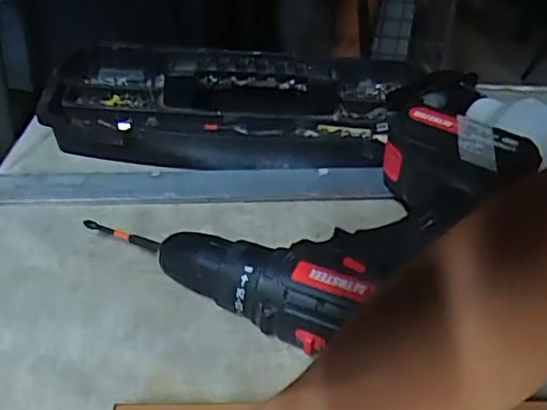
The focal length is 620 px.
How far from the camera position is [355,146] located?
0.508m

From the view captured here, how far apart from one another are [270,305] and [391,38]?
1879 millimetres

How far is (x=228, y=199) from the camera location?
492 mm

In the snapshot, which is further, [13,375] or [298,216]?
[298,216]

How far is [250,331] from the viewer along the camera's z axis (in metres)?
0.382

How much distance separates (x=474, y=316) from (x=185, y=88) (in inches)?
16.30

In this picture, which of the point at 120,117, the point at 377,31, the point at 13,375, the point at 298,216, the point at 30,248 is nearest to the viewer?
the point at 13,375

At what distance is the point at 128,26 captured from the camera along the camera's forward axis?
133.9 cm

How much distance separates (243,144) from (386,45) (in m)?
1.726

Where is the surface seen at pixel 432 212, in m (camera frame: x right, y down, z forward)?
(0.106, 0.005, 0.410)

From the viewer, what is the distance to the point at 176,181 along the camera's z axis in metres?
0.506

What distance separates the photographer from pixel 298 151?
50.8 cm

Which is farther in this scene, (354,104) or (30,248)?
(354,104)

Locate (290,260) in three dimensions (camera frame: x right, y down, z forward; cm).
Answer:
(1.0, 3.3, 37.0)

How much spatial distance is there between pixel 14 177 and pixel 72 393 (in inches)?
8.80

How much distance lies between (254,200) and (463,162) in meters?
0.164

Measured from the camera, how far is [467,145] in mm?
429

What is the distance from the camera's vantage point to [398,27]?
6.621ft

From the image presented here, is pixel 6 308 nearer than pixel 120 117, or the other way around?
pixel 6 308

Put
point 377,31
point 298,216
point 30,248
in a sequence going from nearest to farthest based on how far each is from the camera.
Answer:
point 30,248 < point 298,216 < point 377,31

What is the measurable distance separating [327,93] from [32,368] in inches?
15.15

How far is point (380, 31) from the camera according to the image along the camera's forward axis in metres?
1.998

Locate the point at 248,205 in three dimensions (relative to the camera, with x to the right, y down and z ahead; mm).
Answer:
(-20, 0, 492)
